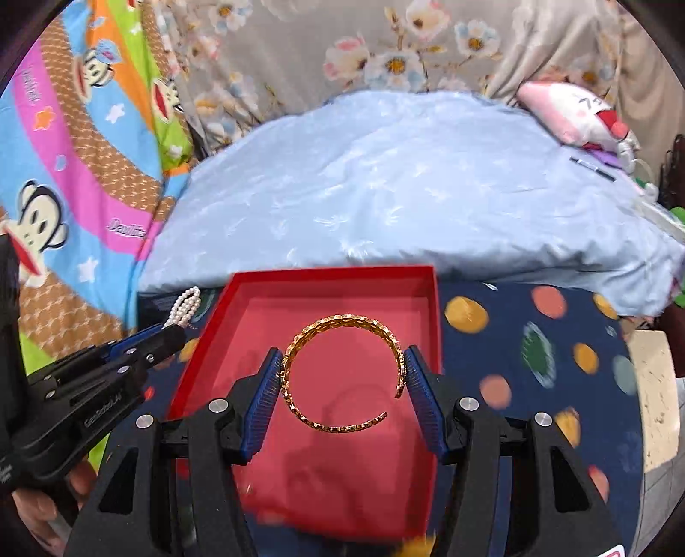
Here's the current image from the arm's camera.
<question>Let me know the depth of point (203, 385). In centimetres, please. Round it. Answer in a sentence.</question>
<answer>It's about 25 centimetres away.</answer>
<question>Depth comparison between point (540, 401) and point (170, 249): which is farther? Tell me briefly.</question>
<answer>point (170, 249)</answer>
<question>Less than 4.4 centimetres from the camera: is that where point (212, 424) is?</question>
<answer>Nope</answer>
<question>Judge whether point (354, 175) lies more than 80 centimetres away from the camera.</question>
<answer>Nope</answer>
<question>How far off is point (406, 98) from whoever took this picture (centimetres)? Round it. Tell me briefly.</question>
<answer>Approximately 73 centimetres.</answer>
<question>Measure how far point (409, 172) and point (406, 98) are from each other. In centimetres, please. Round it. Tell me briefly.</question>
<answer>Just about 55 centimetres.</answer>
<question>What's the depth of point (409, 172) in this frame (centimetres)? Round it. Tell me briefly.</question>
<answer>43 centimetres.</answer>
